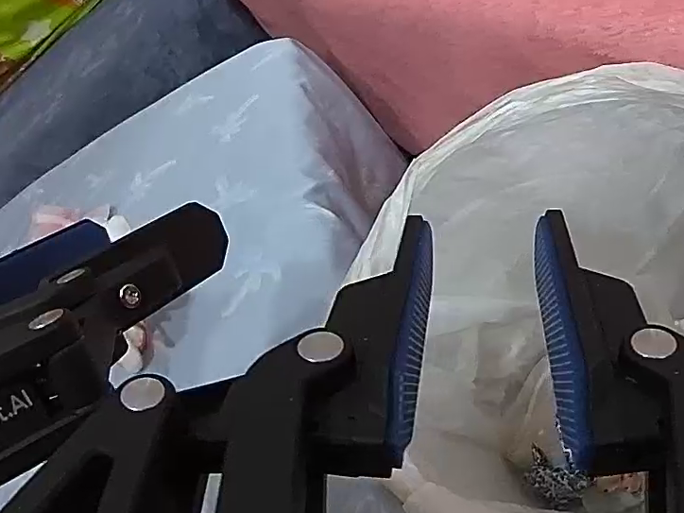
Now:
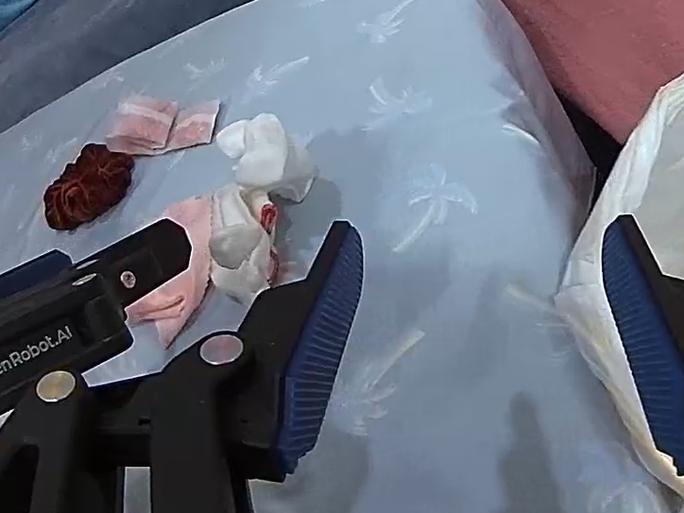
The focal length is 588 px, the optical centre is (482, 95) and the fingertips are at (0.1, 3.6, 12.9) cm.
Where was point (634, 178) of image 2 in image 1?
[381, 243]
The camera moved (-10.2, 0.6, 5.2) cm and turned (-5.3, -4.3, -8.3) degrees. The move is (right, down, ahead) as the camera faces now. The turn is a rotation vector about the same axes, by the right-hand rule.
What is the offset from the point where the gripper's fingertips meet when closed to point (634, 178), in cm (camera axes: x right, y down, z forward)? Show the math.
In image 1: (381, 243)
Lens distortion: small
With the camera's turn undone = (381, 243) rotated by (5.3, 4.3, 8.3) degrees = (411, 173)
Shift in x = 411 - 634 = -223 px
Pixels from centre = 411 - 482 = -71 px
Depth = (focal length * move right - pixels from centre * move ahead) / shift = (588 * (-10.2) - (-71) * 5.2) / (-223) = (-5997.6 - (-369.2)) / (-223) = -5628.4 / (-223) = 25.2 cm
Right of the camera ≈ 6.7 cm
Down from the camera ≈ 3.7 cm
Offset = (right, down, depth) - fingertips = (6.7, 3.7, 25.2) - (0.1, 3.6, 12.9) = (6.6, 0.1, 12.3) cm
Between the fingers? no
